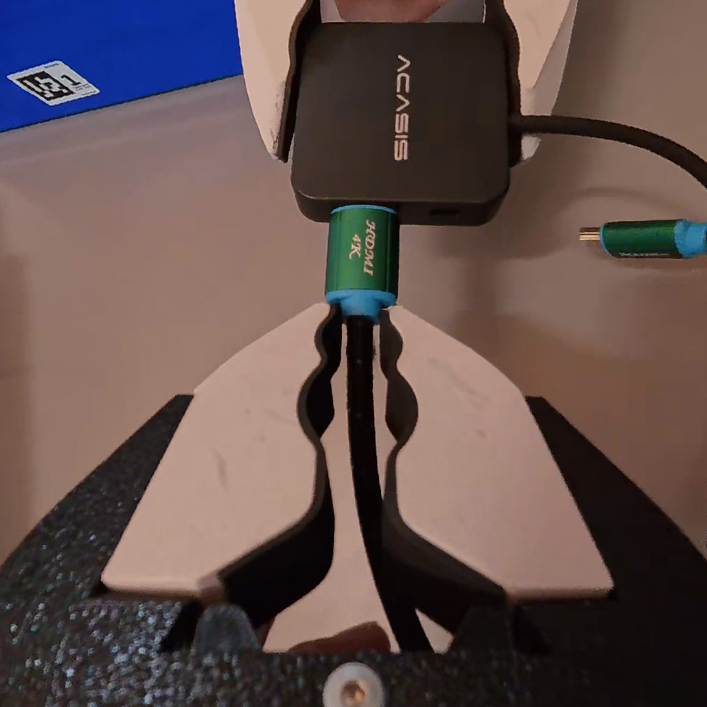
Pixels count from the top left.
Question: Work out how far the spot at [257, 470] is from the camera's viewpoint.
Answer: Roughly 0.079 m.

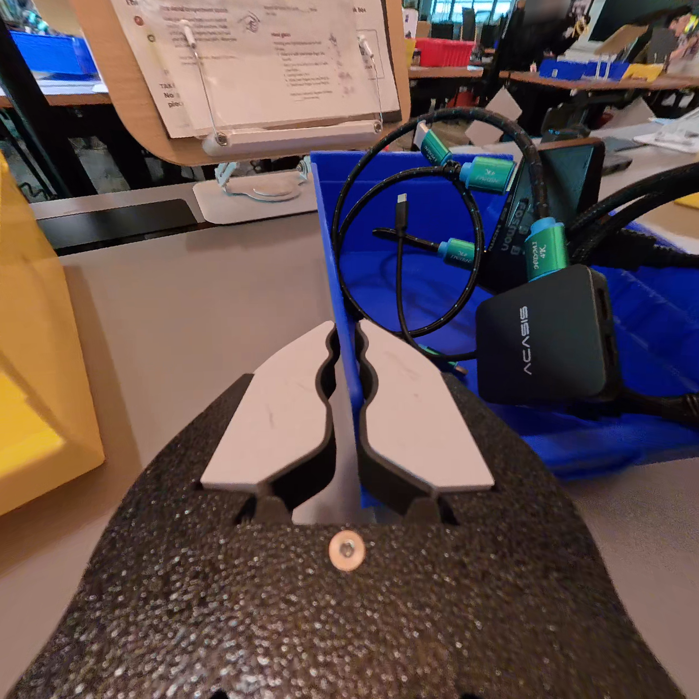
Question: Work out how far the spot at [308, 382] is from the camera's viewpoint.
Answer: Roughly 0.090 m.

